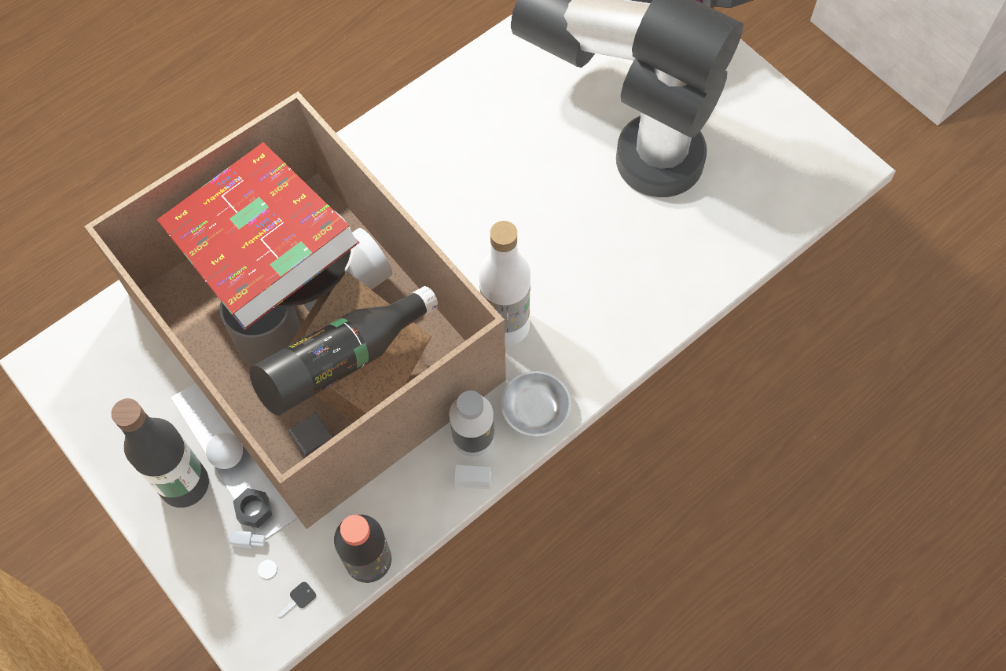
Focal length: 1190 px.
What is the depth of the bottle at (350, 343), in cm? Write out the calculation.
Real size ≈ 23.7 cm
Edge pixels: (257, 395), (436, 296)
Size in pixels = √((436 − 257)² + (395 − 296)²) = 205 px
Depth = focal length × real size / size in pixels = 1190 × 23.7 / 205 = 137.6 cm
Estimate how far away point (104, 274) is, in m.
2.438
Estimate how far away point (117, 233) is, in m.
1.413
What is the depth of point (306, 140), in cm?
152.7
